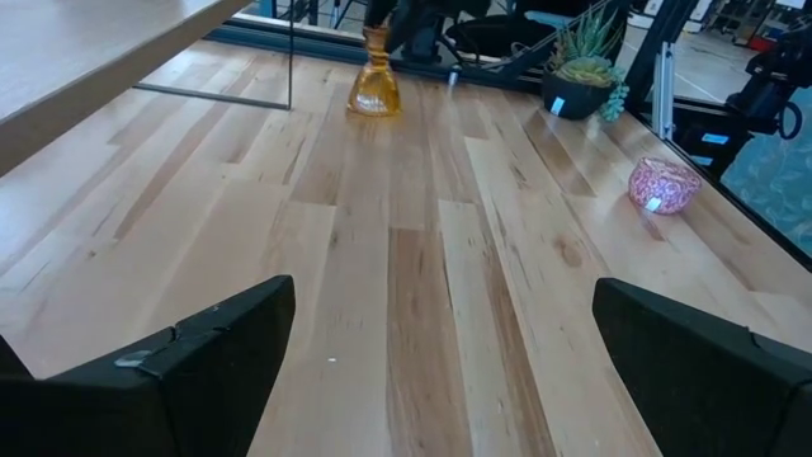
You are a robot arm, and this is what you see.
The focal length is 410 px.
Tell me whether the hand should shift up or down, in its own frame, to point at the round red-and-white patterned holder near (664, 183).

down

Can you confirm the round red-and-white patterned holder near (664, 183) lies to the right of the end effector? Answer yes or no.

yes

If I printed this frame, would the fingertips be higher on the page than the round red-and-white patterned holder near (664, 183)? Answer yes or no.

no

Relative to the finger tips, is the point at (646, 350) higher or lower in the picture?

lower

